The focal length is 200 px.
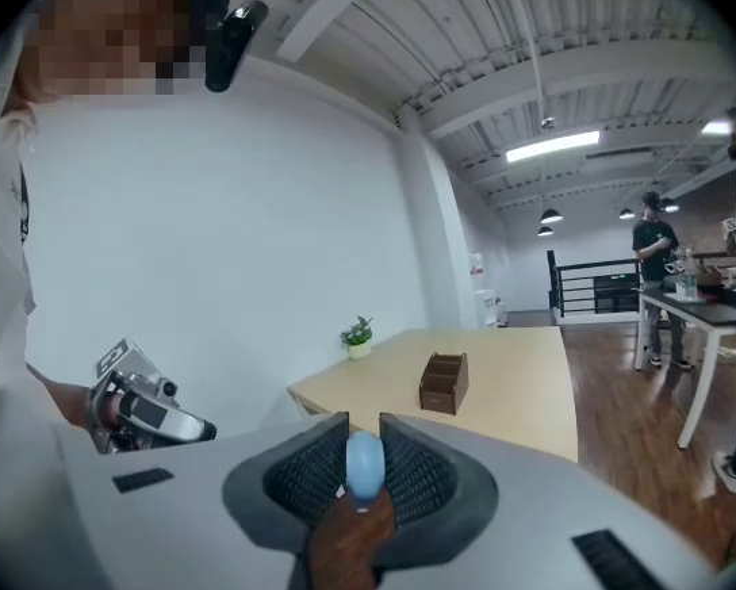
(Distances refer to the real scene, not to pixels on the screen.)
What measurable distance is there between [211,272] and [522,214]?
6.211 m

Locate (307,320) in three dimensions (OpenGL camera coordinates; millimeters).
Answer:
(-295, -121, -972)

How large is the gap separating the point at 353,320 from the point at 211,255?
2.577 feet

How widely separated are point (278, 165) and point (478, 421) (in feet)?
4.382

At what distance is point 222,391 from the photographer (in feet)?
2.121

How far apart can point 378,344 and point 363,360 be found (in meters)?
0.269

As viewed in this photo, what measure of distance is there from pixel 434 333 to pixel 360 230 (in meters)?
0.819

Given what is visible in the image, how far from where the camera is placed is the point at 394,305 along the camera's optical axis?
1.465 m

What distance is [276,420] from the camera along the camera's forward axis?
0.770 metres

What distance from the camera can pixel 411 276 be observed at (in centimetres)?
167.9

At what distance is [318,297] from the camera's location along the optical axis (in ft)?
3.389

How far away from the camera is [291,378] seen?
2.829 ft

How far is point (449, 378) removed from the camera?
0.490 m

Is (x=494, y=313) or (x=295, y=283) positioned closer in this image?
(x=295, y=283)

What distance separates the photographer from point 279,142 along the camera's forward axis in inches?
37.30

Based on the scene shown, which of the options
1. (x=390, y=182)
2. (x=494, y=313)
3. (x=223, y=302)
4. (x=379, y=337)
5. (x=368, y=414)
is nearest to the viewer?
(x=368, y=414)

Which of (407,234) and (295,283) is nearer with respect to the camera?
(295,283)

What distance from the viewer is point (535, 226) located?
13.971 ft

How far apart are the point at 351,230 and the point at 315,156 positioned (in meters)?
0.515

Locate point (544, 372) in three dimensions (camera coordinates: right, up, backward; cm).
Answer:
(56.2, -23.6, -49.9)

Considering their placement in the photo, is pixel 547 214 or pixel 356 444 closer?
pixel 356 444

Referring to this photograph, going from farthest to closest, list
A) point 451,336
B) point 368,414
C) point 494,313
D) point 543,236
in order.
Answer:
point 543,236 > point 494,313 > point 451,336 > point 368,414

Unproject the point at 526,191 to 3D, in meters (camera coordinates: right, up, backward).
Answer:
(3.525, 2.384, -3.675)
